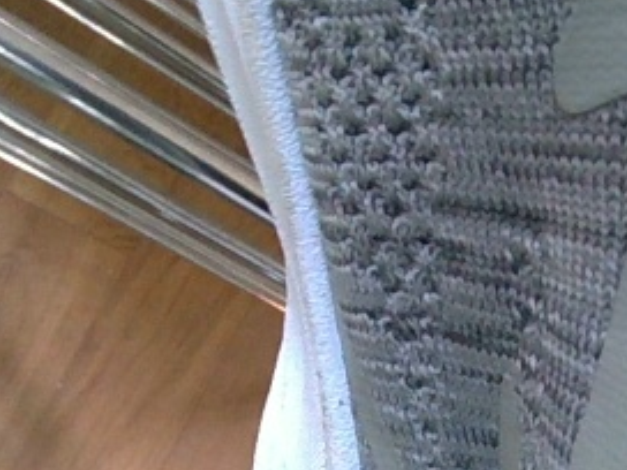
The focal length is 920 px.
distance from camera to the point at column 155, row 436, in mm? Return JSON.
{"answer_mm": 766}
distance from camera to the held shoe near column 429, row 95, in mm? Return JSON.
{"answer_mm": 88}
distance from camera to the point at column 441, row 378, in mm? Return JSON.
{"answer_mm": 97}
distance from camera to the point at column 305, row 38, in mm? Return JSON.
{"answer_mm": 100}
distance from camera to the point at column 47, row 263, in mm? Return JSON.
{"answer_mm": 727}
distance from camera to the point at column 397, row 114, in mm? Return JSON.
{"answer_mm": 92}
